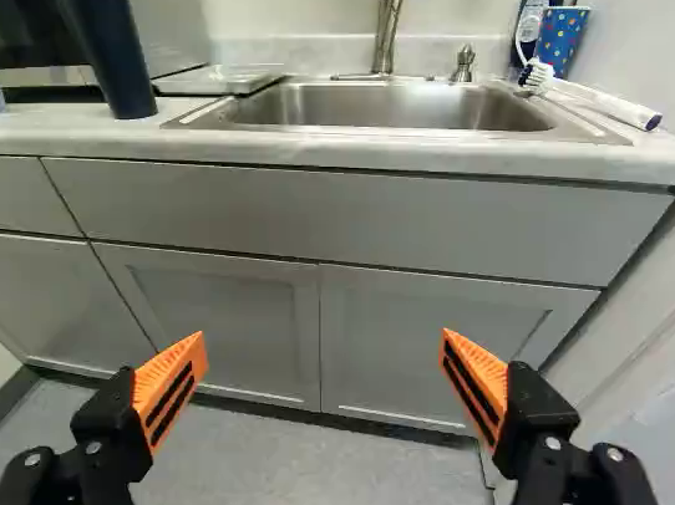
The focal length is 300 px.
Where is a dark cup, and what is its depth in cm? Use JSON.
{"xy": [113, 50], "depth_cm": 42.3}
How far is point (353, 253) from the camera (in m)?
0.488
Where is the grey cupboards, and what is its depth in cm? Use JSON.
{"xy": [211, 324], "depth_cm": 69.0}
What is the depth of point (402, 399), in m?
0.767
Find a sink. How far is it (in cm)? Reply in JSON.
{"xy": [384, 108], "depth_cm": 75.3}
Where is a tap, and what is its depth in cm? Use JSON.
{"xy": [389, 20], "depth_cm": 64.6}
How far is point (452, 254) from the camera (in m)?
0.458
